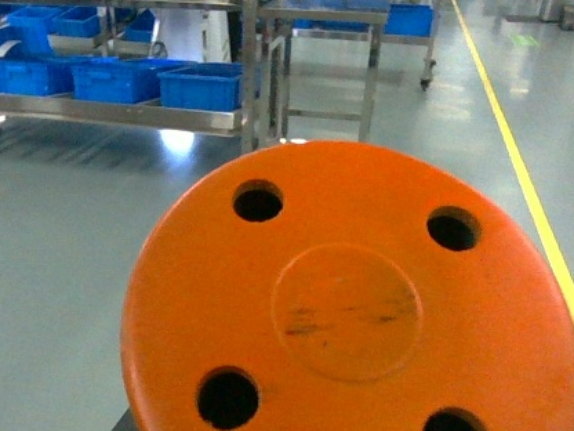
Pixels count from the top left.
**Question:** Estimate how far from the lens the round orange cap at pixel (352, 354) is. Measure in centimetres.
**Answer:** 7.9

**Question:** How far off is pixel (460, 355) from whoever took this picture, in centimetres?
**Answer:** 8.0

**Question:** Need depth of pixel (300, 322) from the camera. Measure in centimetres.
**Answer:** 8.1

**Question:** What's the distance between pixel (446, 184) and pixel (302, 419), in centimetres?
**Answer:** 4.1

